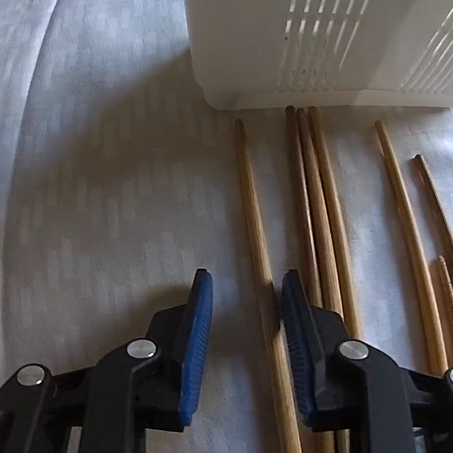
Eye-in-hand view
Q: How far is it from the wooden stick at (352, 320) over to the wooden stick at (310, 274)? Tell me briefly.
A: Close to 2.4 cm.
